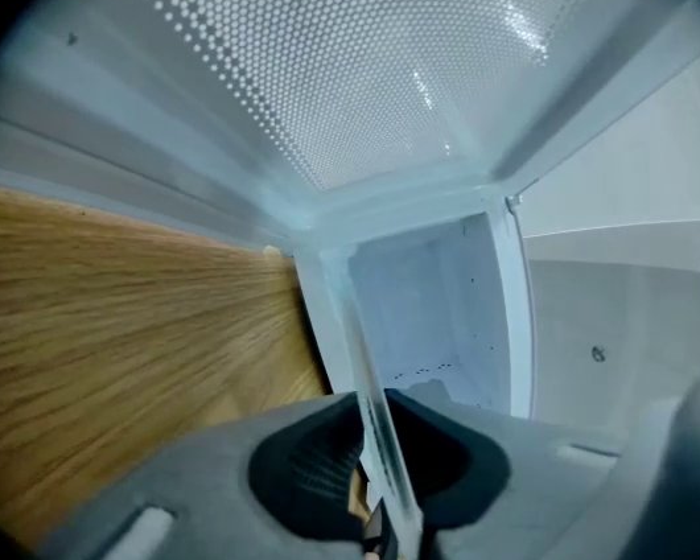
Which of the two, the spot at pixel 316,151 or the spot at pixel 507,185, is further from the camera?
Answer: spot at pixel 507,185
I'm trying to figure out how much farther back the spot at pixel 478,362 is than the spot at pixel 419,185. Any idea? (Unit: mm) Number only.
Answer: 164
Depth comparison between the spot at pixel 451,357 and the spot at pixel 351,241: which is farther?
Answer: spot at pixel 451,357
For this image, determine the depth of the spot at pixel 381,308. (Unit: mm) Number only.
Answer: 438
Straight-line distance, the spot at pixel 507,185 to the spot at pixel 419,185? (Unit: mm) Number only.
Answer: 80
